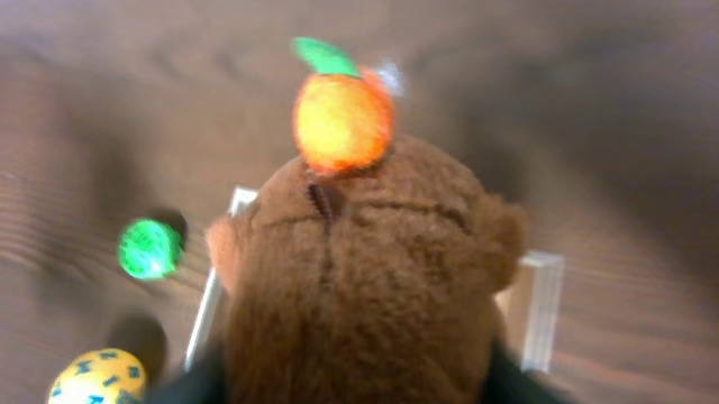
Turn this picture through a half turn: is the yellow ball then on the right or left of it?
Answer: right
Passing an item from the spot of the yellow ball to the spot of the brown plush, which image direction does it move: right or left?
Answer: right
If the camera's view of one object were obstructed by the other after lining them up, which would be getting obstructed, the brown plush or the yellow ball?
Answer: the yellow ball
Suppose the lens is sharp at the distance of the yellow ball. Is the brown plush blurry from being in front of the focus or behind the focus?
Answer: in front of the focus
